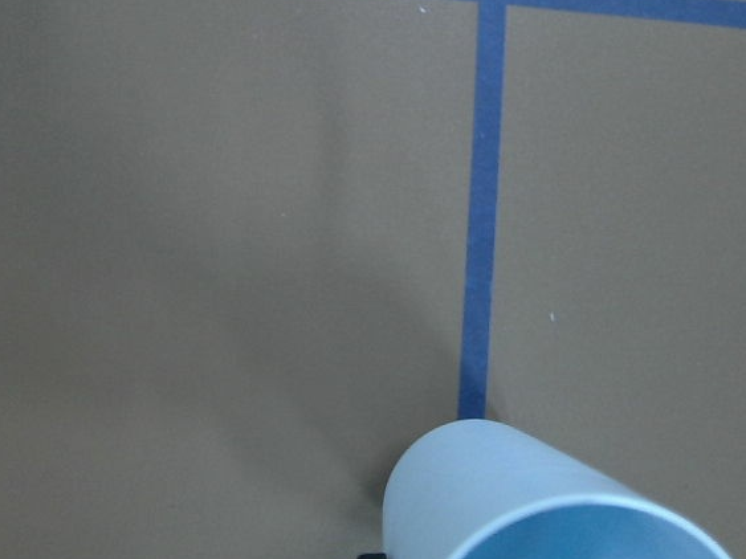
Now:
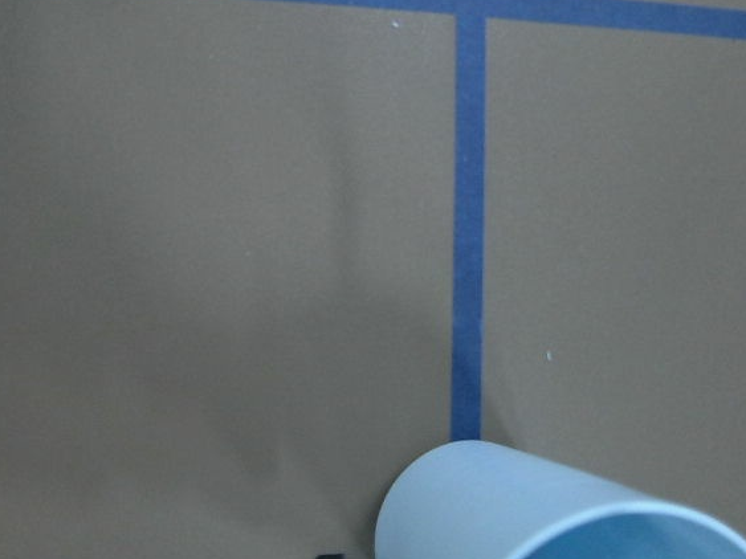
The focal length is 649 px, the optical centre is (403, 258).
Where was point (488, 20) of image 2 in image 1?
[508, 7]
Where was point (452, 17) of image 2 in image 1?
[475, 4]
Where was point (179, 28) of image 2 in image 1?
[227, 10]
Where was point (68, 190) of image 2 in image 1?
[126, 153]
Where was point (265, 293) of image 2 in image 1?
[298, 251]
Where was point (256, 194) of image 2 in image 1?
[292, 162]
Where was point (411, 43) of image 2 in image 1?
[436, 27]
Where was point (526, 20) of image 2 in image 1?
[544, 8]
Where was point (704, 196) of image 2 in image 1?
[704, 176]
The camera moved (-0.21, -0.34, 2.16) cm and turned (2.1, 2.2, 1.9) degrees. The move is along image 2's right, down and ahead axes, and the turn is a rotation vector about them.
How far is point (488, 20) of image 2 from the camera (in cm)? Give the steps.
In image 1: (508, 7)
Lens distortion: small
Corrected for the turn = (508, 7) rotated by (-2.1, -2.2, -1.9) degrees = (474, 32)
Disparity in x = 474 − 488 = -14 px
Pixels from centre = 474 − 403 = 71 px
Depth = (focal length × move right − pixels from centre × move ahead) / disparity = (649 × (-0.21) − 71 × 2.16) / (-14) = (-136.29 − 153.36) / (-14) = -289.65 / (-14) = 20.7 cm
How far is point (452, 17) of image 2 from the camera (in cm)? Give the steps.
In image 1: (475, 4)
Lens distortion: small
Corrected for the turn = (475, 4) rotated by (-2.1, -2.2, -1.9) degrees = (441, 30)
Disparity in y = 30 − 17 = 13 px
Pixels from centre = 30 − 258 = -228 px
Depth = (focal length × move down − pixels from centre × move ahead) / disparity = (649 × (-0.34) − (-228) × 2.16) / 13 = (-220.66 − (-492.48)) / 13 = 271.82 / 13 = 20.9 cm
